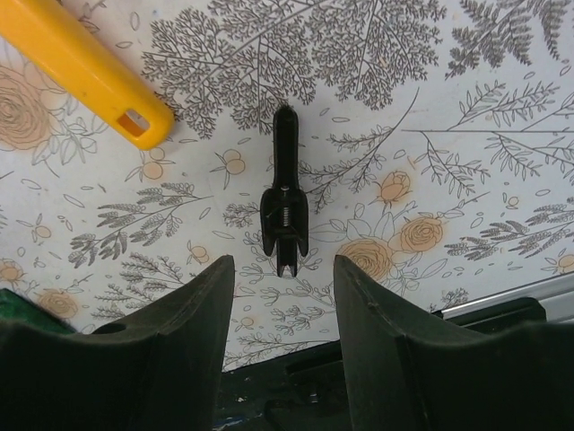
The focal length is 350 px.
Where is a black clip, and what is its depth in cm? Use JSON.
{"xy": [283, 202], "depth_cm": 17.5}
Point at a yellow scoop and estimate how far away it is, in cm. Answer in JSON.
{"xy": [39, 27], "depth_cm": 13.4}
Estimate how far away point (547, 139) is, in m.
0.191
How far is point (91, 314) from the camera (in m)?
0.260
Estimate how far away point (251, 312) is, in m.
0.257
